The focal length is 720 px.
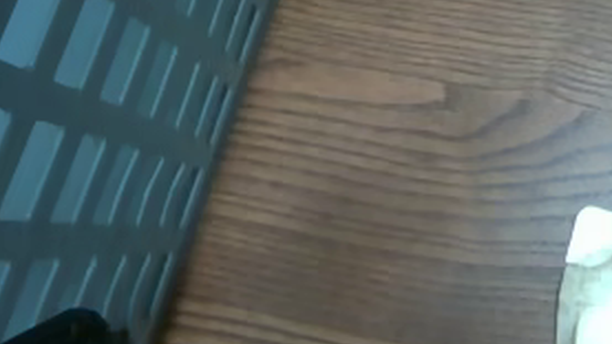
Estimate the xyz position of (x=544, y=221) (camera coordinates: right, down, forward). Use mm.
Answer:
(110, 24, 321)

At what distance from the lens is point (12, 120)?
207 mm

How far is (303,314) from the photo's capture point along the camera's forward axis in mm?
348

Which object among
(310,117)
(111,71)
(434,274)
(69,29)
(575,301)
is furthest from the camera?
(310,117)

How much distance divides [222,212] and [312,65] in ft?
0.275

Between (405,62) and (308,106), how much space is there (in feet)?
0.172

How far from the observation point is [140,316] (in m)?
0.331

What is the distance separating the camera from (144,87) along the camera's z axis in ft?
0.880

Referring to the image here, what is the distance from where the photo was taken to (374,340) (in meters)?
0.337

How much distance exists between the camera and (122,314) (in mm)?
312

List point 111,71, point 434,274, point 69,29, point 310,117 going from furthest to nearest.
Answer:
1. point 310,117
2. point 434,274
3. point 111,71
4. point 69,29

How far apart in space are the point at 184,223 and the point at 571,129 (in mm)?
182

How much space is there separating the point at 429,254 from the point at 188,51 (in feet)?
0.459

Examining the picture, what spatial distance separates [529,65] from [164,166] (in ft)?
0.557

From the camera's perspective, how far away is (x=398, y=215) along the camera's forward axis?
0.341 meters

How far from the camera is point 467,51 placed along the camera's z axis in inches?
13.40

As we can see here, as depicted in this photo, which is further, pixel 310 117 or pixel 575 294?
pixel 310 117

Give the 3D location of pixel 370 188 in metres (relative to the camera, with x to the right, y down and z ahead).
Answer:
(0.031, 0.008, 0.346)

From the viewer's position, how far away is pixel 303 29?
36.6cm

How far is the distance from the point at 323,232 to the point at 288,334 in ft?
0.160

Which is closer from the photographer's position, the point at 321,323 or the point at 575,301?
the point at 575,301

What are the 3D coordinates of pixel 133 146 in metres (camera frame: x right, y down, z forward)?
(-0.059, -0.010, 0.274)

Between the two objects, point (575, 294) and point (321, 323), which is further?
point (321, 323)
